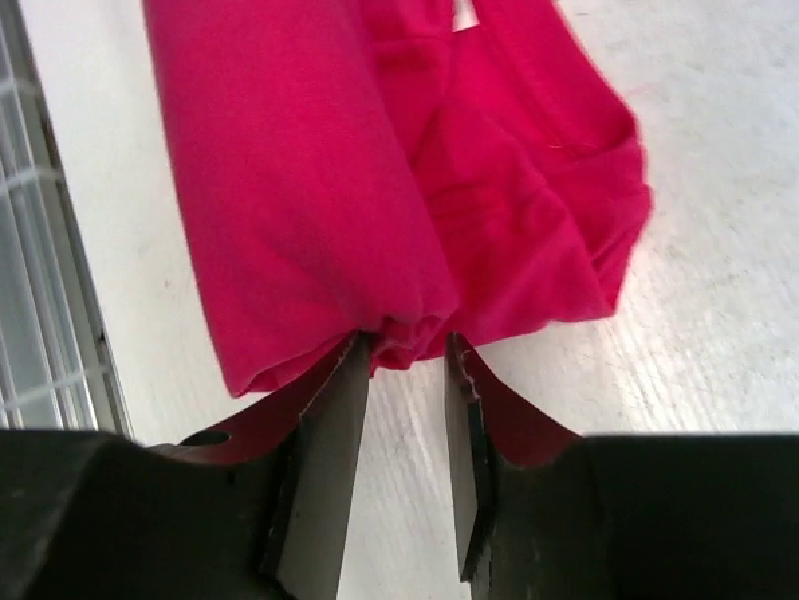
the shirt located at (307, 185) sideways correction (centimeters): left 3.0
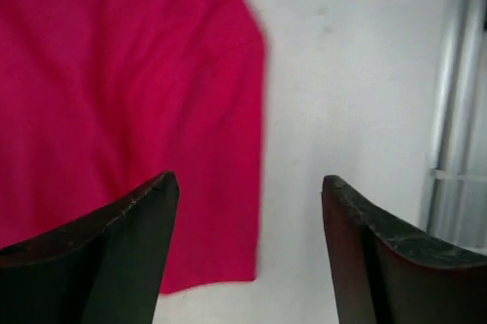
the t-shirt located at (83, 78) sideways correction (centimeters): left 13.4
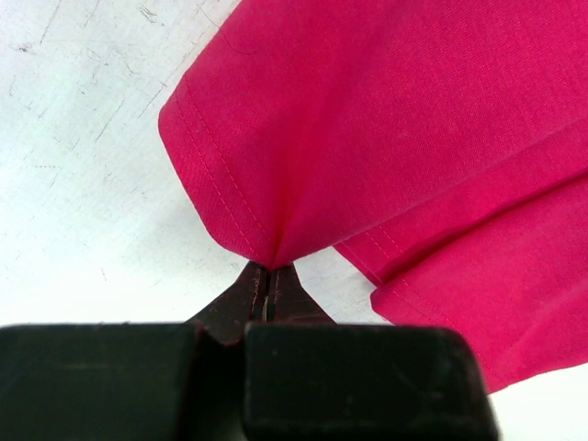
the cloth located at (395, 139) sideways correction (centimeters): right 4.1
